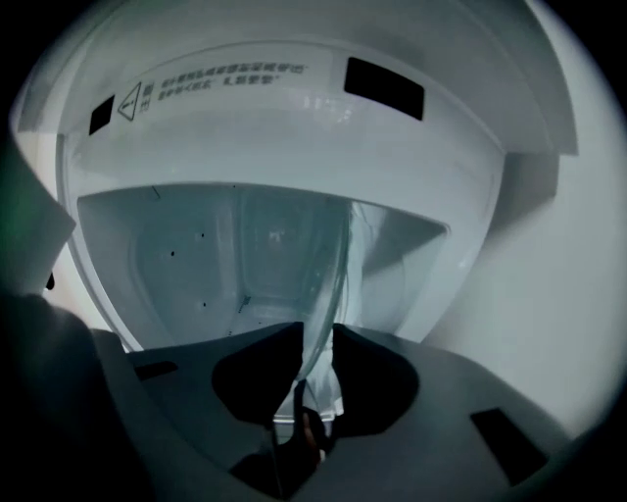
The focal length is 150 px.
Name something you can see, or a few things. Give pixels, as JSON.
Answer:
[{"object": "microwave", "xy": [295, 132]}, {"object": "warning triangle", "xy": [129, 104]}]

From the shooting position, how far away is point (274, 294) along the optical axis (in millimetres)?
337

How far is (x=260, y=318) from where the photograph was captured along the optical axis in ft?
0.97

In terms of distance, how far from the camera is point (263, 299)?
332 millimetres
